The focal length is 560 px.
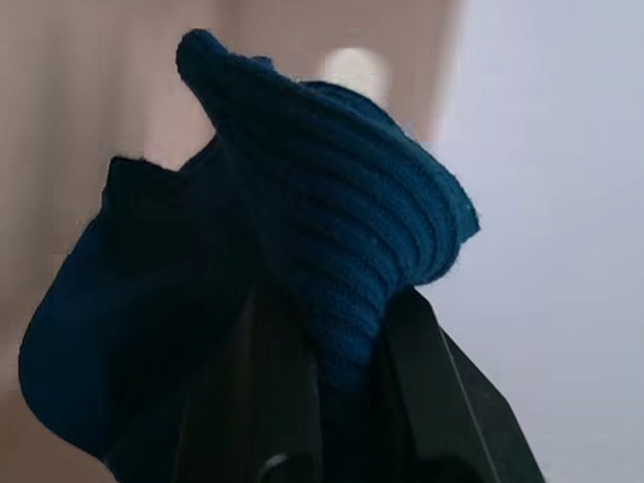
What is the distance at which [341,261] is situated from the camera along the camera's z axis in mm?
65

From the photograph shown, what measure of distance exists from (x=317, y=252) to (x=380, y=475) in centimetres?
2.7

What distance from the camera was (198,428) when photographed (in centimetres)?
5.9

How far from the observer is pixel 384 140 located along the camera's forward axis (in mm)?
68

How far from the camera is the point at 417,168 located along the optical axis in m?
0.068

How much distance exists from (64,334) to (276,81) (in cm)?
7.4

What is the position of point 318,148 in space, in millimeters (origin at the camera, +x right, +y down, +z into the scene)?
(-1, -11, 68)

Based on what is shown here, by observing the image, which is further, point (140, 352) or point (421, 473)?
point (140, 352)

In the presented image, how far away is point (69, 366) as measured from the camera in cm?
11.1

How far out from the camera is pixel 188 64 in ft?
0.256

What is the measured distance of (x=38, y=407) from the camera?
11.3 centimetres

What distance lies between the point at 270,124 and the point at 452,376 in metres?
0.038

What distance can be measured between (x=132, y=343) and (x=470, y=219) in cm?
7.2

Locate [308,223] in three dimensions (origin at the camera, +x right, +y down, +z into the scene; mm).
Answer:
(-2, -2, 67)

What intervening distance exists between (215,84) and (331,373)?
0.041 metres

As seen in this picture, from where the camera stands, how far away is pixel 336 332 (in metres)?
0.066

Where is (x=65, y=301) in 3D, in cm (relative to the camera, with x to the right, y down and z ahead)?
(-5.5, 1.3, 11.5)

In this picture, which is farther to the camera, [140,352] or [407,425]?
[140,352]

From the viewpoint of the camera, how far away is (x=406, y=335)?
0.070m

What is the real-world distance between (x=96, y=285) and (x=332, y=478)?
71mm
